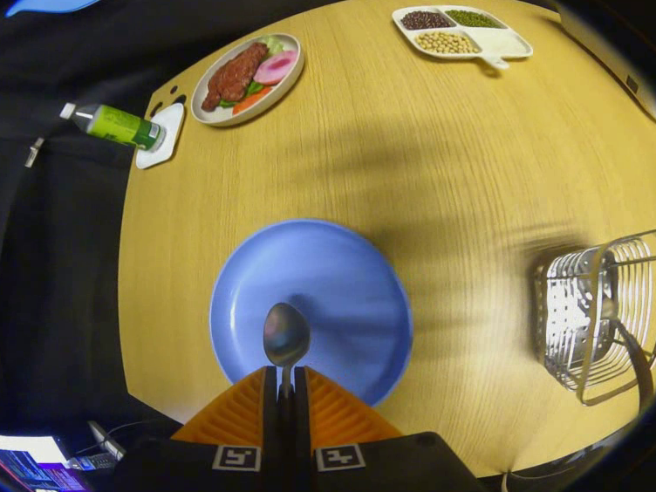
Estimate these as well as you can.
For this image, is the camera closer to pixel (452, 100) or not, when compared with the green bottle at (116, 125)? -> yes
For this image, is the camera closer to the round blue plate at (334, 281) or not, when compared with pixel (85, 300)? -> yes
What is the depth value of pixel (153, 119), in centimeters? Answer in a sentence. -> The estimated depth of pixel (153, 119) from the camera is 45.1 centimeters.
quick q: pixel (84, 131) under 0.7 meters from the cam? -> yes
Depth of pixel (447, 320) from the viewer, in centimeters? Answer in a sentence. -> Pixel (447, 320) is at a depth of 21.2 centimeters.
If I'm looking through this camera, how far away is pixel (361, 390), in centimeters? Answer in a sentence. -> The distance between the lens and pixel (361, 390) is 21.8 centimeters.
